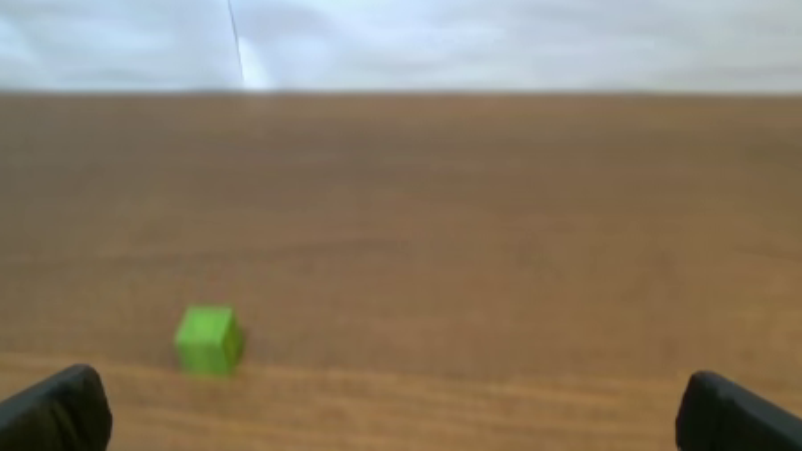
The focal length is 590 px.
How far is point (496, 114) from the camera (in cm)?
58.9
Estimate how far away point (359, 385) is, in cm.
32.0
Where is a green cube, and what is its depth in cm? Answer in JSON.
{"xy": [211, 337], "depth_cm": 32.3}
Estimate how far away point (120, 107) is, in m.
0.638
